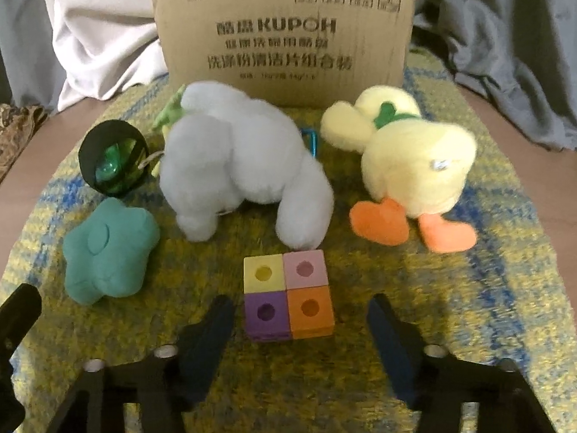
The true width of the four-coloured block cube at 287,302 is thirty-nine millimetres.
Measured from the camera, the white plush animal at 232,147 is one hundred thirty millimetres away.
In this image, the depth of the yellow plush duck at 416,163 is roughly one hundred eighteen millimetres.
